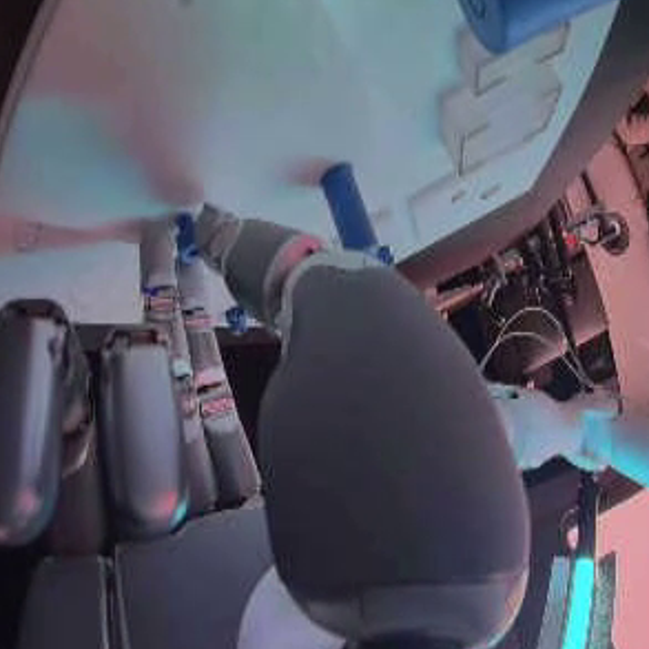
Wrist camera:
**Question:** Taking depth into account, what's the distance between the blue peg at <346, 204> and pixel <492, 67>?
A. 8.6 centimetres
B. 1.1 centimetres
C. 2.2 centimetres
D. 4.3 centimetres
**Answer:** A

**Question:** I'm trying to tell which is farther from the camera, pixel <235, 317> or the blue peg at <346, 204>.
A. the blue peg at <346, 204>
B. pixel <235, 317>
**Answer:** B

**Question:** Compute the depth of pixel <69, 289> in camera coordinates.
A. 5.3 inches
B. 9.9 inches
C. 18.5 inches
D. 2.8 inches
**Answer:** A

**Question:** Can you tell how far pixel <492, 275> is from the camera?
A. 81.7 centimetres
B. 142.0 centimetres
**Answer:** B

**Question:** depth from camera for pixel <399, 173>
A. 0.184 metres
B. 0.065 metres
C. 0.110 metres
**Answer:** A

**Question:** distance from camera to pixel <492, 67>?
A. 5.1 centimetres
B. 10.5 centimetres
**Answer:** B

